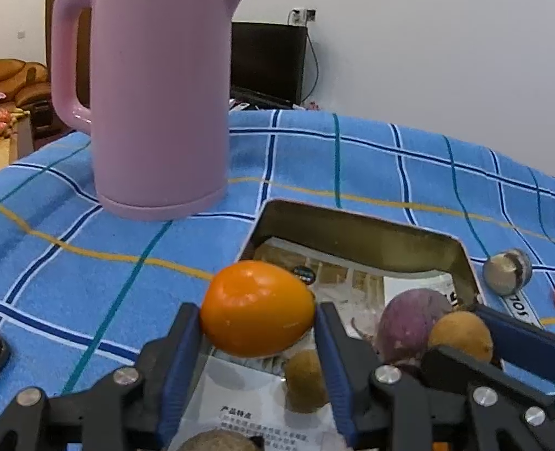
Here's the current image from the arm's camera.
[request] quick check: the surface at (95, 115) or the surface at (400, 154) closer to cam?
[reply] the surface at (95, 115)
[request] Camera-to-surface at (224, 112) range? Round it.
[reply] 29 centimetres
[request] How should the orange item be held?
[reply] Grip it gently from both sides so it doesn't get squashed.
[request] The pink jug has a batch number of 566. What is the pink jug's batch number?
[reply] 566
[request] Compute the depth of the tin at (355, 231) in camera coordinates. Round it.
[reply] 24 centimetres
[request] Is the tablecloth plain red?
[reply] No, it is blue with a pattern of coloured lines.
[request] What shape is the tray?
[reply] Rectangular with rounded corners
